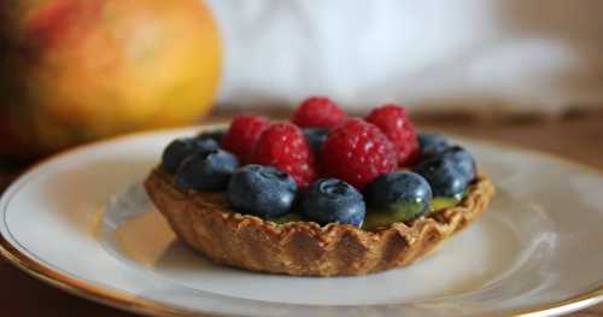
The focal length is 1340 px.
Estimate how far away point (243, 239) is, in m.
0.320
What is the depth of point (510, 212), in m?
0.374
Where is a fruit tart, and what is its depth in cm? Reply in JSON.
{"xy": [318, 192], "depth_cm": 31.7}
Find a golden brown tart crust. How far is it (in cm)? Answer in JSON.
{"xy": [304, 236], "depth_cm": 31.5}
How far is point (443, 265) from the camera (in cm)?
33.8
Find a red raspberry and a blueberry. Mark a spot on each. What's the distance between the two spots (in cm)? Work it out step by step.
Red raspberry: at (357, 153), depth ≈ 32.8 cm
Blueberry: at (399, 195), depth ≈ 32.0 cm
Offset in the image plane ≈ 1.4 cm
Depth offset = 32.8 − 32.0 = 0.8 cm
Straight-line distance = √(offset in the image plane² + depth offset²) = √(1.4² + 0.8²) = 1.6 cm
